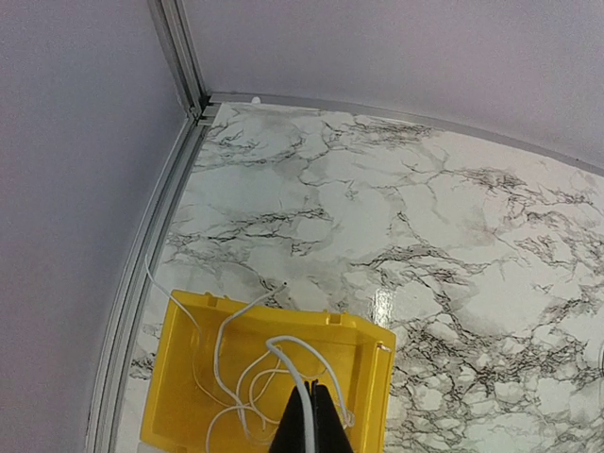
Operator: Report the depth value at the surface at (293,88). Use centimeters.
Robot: 41.9 centimeters
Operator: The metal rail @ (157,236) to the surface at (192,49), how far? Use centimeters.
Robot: 25.6 centimeters
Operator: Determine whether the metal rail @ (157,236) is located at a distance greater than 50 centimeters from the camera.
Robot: No
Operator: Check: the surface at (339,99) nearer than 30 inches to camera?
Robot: Yes
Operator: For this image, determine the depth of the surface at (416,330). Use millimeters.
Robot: 285 millimeters
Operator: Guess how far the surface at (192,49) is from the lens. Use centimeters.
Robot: 36.7 centimeters
